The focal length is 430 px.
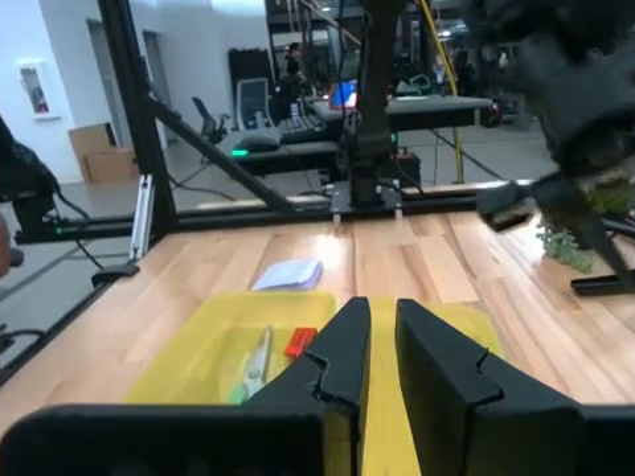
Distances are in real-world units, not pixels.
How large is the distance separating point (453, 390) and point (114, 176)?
184.92 inches

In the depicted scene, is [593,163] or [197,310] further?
[197,310]

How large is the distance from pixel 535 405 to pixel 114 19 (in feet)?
2.608

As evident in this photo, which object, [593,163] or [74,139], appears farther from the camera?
[74,139]

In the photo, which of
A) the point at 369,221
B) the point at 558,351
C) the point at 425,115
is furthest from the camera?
the point at 425,115

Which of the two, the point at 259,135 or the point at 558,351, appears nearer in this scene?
the point at 558,351

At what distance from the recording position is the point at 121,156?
13.809 ft

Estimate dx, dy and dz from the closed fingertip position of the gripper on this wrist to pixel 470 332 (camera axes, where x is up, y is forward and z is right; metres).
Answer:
(-0.076, 0.312, 0.136)

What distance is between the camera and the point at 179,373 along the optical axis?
0.381 meters

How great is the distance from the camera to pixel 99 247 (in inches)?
32.10

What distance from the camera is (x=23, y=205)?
0.798 meters

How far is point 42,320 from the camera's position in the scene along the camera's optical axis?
0.524m

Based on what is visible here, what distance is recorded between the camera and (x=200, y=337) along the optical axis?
430 mm

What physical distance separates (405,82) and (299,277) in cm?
119.4

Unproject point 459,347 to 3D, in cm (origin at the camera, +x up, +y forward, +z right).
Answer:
(-1.9, 7.4, 2.5)

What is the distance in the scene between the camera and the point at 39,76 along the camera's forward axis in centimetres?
411.9

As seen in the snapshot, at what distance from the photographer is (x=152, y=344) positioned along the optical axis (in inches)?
17.35

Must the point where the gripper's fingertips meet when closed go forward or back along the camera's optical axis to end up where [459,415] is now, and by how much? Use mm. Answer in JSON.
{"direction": "back", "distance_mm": 48}

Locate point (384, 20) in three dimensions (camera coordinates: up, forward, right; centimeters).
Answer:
(29.6, 57.6, 9.2)

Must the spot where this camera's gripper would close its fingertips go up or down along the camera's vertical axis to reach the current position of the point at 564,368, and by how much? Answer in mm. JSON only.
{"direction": "down", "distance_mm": 98}

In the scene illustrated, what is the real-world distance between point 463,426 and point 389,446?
274 mm

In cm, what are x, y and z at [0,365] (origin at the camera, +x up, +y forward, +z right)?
(-11.9, 41.5, -29.5)

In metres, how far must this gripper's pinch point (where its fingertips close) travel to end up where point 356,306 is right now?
0.013

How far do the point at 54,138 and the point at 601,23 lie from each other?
4.967m

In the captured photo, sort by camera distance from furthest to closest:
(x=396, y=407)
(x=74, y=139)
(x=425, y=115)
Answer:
1. (x=74, y=139)
2. (x=425, y=115)
3. (x=396, y=407)

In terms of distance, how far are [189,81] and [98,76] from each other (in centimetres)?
90.6

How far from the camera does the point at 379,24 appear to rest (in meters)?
0.578
